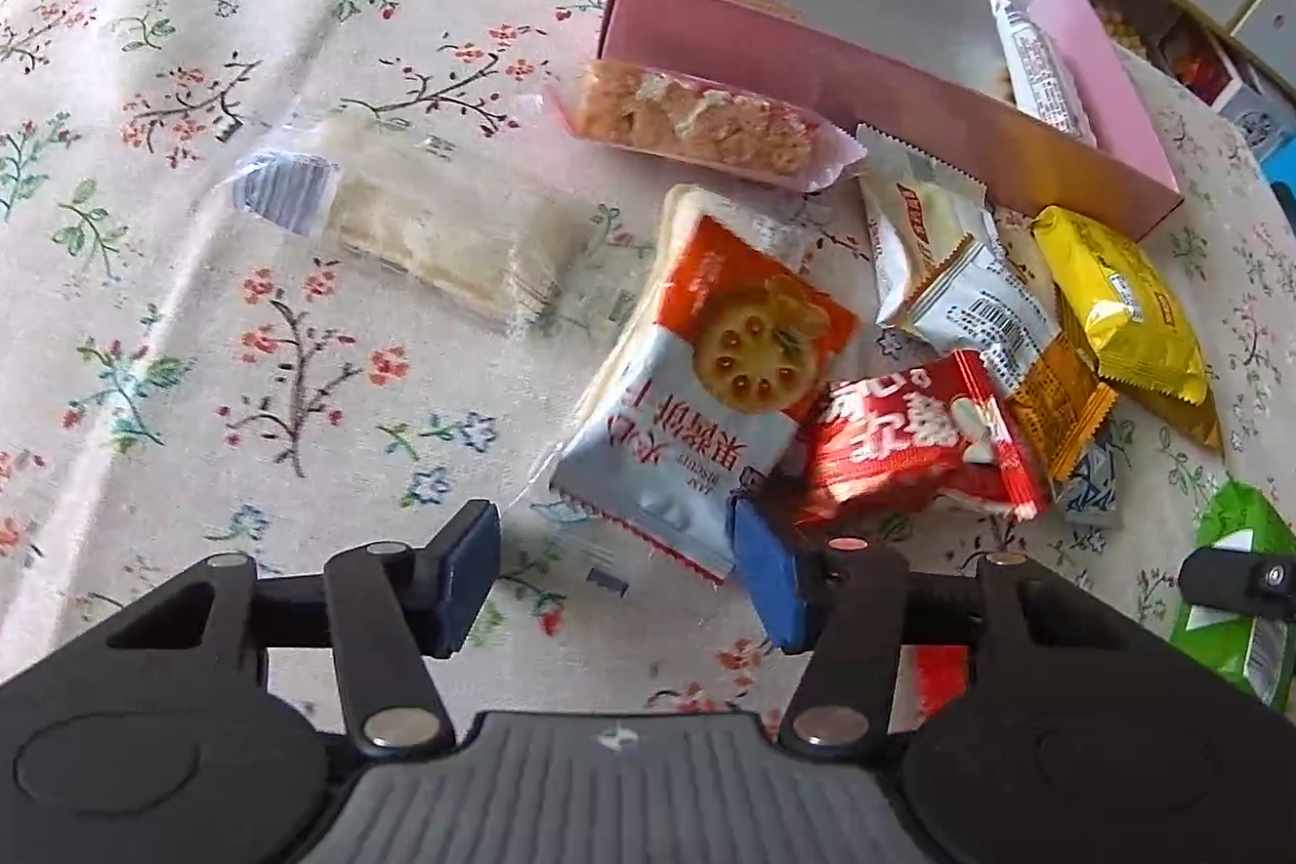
If a vertical crop line were drawn between the pink packet at (629, 106) and the red packet at (900, 441), which side, left or right, should you keep to retain the red packet at (900, 441)? -> Right.
If y coordinates were measured upward from the bottom edge of the photo, which of the red packet at (900, 441) or the pink packet at (629, 106) would have the larger y? -> The pink packet.
If the red packet at (900, 441) and the pink packet at (629, 106) were both pushed leftward across the camera's view, which of the pink packet at (629, 106) or the red packet at (900, 441) would be in the lead? -> The pink packet.
Treated as a south-up map, would the pink packet at (629, 106) lie to the south of the biscuit packet at (716, 384)? -> Yes.
